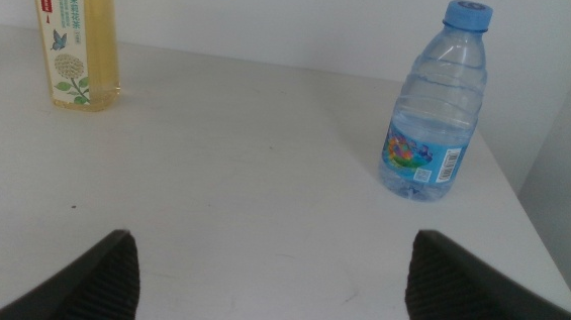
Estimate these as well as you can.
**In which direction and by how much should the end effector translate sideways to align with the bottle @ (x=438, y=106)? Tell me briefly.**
137 mm to the right, approximately.

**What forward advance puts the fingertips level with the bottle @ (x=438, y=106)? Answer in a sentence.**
I'd say 245 mm.

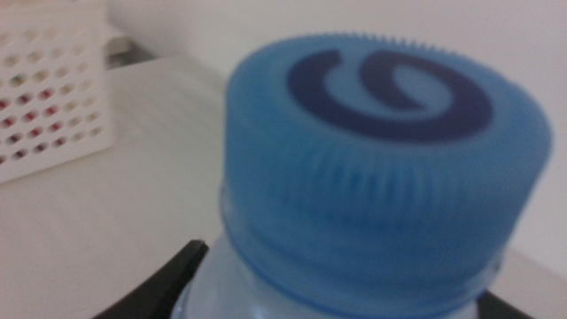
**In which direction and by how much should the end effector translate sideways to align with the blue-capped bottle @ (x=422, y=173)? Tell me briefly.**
130 mm to the right, approximately.

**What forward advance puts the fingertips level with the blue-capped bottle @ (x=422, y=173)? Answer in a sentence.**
I'd say 270 mm.

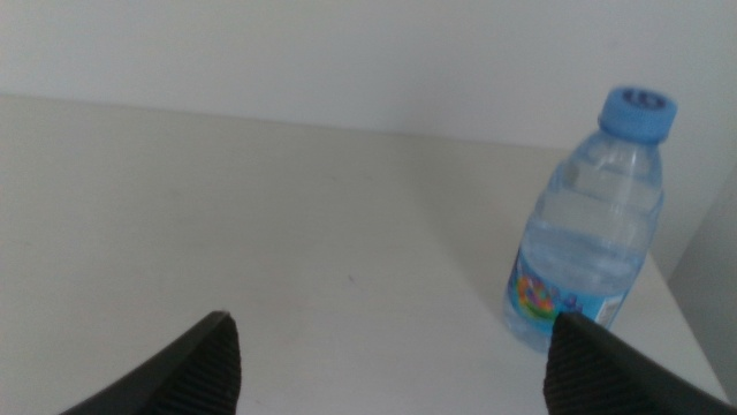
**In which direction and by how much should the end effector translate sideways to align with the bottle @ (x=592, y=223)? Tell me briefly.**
107 mm to the right, approximately.

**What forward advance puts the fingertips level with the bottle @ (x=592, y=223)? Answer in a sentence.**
I'd say 148 mm.

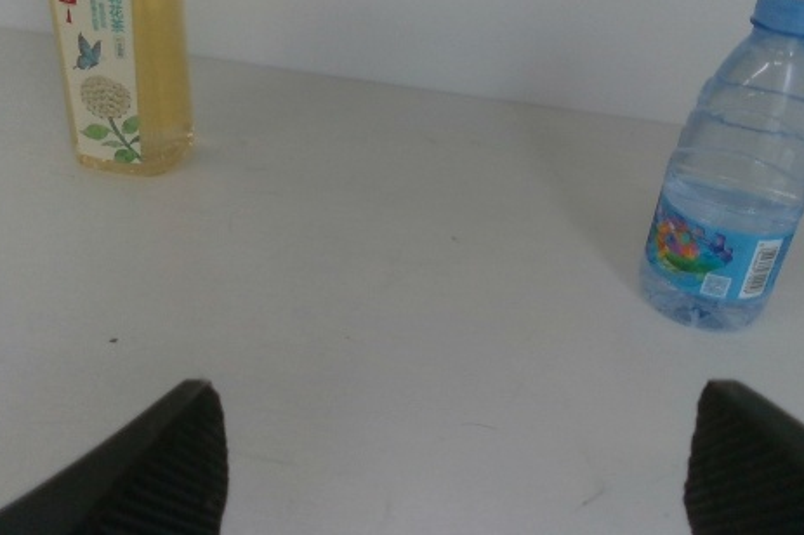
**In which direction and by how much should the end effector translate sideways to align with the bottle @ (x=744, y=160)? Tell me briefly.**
138 mm to the right, approximately.

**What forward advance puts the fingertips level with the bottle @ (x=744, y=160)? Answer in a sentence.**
I'd say 244 mm.

